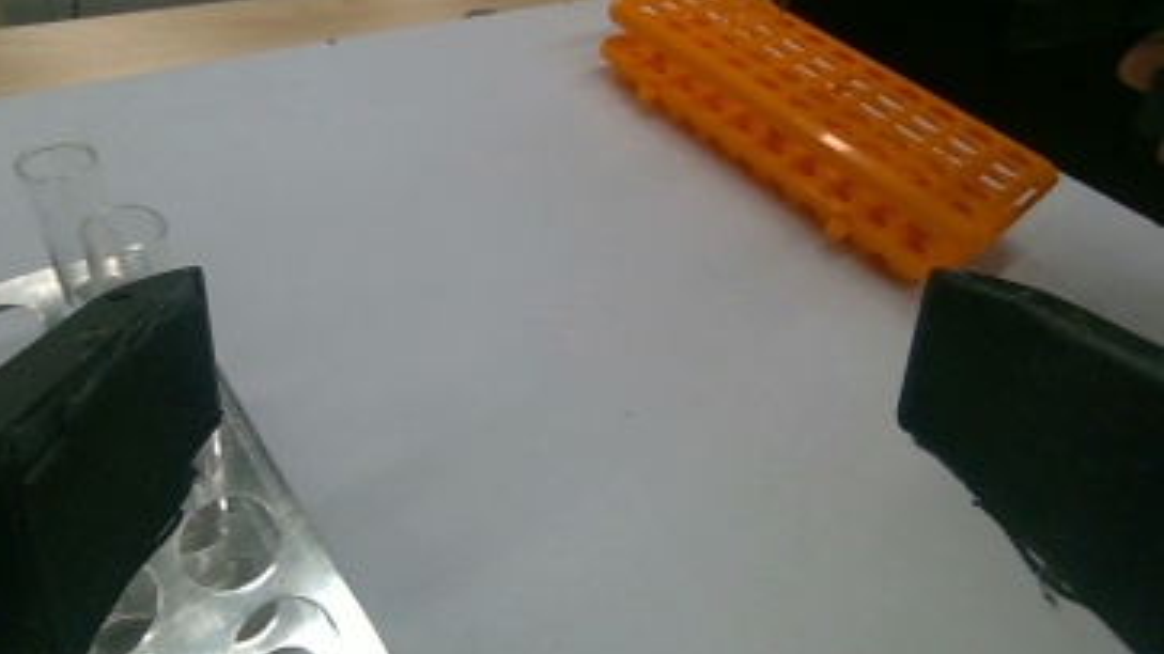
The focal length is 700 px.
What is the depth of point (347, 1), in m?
0.501
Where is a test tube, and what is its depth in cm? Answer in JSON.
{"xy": [56, 168], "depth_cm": 13.9}
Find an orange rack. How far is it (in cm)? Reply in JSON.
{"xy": [912, 181], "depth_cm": 34.6}
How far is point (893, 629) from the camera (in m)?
0.224
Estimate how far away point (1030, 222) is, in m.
0.427
